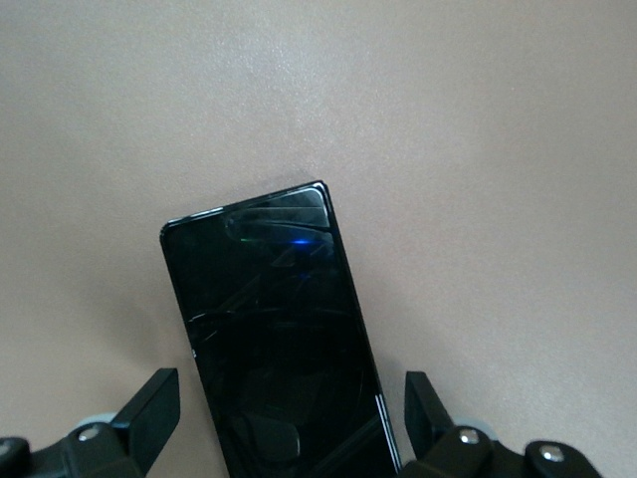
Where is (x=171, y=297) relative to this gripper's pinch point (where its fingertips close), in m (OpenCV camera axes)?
(-0.054, -0.035, 0.004)

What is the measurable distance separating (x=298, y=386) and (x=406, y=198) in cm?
9.2

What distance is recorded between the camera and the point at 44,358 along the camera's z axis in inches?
6.54

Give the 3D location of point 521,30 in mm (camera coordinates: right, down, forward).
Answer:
(88, -92, 167)

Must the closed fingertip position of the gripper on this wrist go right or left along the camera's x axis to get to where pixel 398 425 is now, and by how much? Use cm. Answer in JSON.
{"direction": "right", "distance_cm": 4.7}

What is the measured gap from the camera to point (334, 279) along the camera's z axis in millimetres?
156

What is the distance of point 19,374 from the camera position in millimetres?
166

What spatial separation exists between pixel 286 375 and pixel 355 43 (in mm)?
143

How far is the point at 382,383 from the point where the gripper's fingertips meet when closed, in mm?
41

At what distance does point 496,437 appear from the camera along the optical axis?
0.179m

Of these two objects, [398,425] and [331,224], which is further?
[398,425]

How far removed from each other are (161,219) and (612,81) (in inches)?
8.22

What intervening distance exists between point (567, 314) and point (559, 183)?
0.061m

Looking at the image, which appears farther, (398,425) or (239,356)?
(398,425)

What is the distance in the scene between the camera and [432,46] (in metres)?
0.166

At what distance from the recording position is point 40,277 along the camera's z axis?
0.164 meters

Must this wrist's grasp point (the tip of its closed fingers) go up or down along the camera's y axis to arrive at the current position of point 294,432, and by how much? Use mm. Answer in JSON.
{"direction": "down", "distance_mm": 20}

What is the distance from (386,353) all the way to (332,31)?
0.143 meters

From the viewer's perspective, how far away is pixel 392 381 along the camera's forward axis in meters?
0.175

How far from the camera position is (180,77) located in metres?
0.161

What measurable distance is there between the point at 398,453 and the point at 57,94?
211 millimetres

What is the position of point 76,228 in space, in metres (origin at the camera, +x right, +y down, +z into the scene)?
(-0.105, -0.005, 0.163)

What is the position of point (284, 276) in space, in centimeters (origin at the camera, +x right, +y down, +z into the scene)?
(-1.5, 1.4, 15.5)

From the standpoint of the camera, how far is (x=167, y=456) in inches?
6.77
